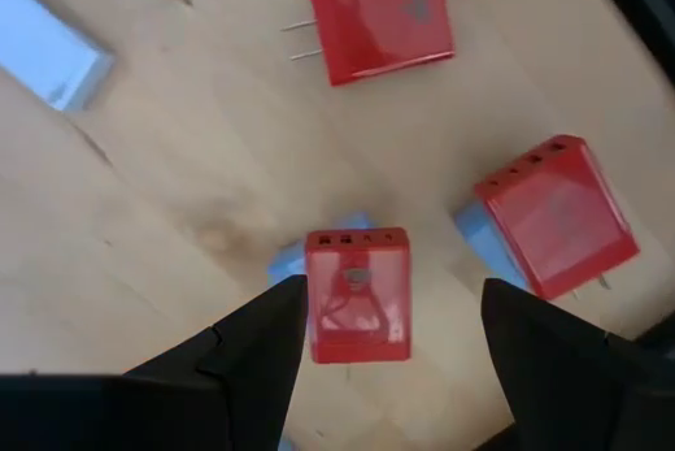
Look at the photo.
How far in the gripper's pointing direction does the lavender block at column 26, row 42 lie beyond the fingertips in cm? 10.9
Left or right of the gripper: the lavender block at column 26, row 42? left
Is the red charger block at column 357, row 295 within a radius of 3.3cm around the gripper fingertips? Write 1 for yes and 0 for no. 0
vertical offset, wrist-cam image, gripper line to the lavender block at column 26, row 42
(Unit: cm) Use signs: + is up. +6.7
